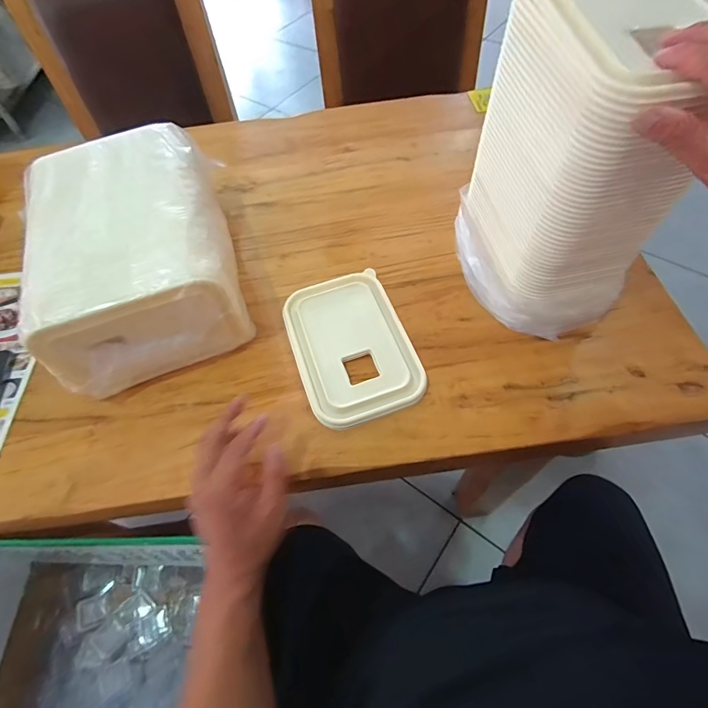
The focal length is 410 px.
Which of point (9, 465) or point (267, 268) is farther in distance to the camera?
point (267, 268)

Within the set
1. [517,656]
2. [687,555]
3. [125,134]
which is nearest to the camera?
[517,656]

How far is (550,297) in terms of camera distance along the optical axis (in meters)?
0.46

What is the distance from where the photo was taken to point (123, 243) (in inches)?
16.35

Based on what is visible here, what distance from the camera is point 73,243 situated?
42.1cm

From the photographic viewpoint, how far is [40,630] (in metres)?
0.58

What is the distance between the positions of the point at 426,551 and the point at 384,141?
964mm

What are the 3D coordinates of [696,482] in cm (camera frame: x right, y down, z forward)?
(94.1, 35.3, 113.4)

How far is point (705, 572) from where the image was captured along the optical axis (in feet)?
3.54

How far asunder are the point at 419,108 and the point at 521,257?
18.80 inches

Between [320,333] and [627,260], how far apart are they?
0.35 metres

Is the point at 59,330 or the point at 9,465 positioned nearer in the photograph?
the point at 59,330

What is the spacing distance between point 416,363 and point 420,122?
0.50 metres

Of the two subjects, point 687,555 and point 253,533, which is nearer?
point 253,533

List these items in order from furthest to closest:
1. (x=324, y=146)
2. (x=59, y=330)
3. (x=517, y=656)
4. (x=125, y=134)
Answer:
(x=324, y=146) → (x=125, y=134) → (x=59, y=330) → (x=517, y=656)

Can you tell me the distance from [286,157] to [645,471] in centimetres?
126.8

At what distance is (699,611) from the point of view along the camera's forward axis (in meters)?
1.05

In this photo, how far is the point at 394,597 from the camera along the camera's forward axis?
614 millimetres

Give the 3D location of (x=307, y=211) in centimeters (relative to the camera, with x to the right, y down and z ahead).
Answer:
(-7.4, -22.4, 64.4)

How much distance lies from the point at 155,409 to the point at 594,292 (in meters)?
0.52

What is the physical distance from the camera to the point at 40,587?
604mm

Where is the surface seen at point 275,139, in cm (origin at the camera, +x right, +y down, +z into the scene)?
(-14.5, -39.4, 75.0)

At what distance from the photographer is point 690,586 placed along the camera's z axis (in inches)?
42.51
